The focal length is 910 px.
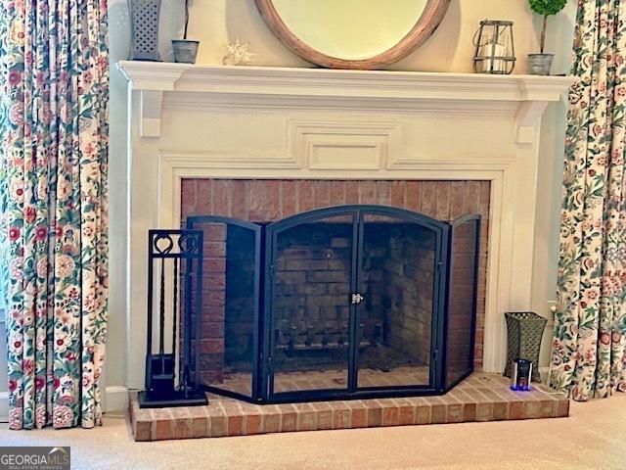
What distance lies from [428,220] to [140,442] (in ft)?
5.46

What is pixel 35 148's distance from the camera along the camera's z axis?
3881 millimetres

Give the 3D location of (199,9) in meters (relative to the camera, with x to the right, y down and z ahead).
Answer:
(-0.51, -1.01, 4.08)

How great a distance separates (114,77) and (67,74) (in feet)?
0.81

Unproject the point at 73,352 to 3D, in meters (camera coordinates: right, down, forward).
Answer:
(-1.05, 0.51, 4.00)

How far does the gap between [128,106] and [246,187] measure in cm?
65

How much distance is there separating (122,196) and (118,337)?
26.0 inches

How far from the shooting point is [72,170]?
3.95 m

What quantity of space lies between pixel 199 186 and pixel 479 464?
5.71 ft

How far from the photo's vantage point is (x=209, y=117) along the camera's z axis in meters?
4.17

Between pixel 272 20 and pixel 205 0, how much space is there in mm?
309

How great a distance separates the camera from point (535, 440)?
160 inches

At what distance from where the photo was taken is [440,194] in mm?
4492

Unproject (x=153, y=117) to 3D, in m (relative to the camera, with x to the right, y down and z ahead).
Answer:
(-0.71, -0.52, 4.05)

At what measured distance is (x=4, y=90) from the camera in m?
3.86

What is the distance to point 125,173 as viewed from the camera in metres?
4.16

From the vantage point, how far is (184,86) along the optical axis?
402cm

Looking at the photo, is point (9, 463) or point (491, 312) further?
point (491, 312)

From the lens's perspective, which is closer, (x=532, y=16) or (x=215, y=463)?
(x=215, y=463)

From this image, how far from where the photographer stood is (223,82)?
160 inches

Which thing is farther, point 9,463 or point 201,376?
point 201,376
